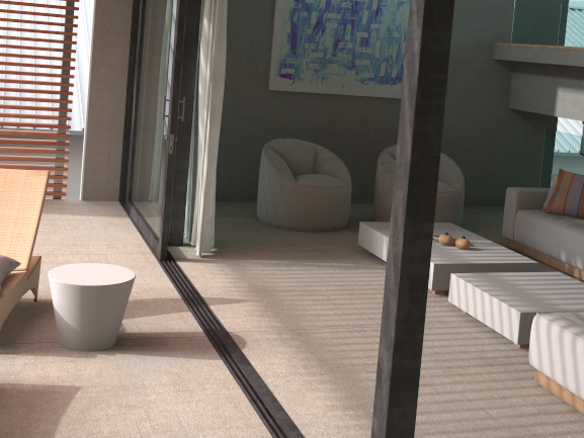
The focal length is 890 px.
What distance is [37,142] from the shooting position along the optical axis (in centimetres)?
908

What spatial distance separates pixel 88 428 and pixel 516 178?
303 inches

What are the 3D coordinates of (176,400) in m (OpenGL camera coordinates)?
(-0.56, -0.87, -4.56)

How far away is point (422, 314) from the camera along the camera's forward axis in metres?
3.37

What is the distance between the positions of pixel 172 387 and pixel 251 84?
537 centimetres

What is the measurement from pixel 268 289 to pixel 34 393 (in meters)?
2.28

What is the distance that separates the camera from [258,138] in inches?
382

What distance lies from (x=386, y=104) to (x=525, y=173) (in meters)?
2.08

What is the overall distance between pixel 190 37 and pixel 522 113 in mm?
4994

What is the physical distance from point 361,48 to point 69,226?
3.77 meters

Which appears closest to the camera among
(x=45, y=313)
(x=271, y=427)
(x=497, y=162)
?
(x=271, y=427)

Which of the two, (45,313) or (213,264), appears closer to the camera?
(45,313)

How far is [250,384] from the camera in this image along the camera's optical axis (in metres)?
4.78

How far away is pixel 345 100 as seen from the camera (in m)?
9.93

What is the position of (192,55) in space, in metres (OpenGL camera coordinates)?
(-0.81, 1.34, -7.27)

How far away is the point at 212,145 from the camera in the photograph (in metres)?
7.18

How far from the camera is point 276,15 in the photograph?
9.45 m

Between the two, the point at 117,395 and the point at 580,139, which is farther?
the point at 580,139

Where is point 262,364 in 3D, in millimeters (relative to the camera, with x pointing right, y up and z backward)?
(-156, -786, -5046)

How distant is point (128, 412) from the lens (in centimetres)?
438

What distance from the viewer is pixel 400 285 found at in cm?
331

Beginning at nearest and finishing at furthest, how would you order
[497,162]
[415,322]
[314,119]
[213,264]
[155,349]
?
[415,322] → [155,349] → [213,264] → [314,119] → [497,162]

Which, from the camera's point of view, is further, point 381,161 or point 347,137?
point 347,137
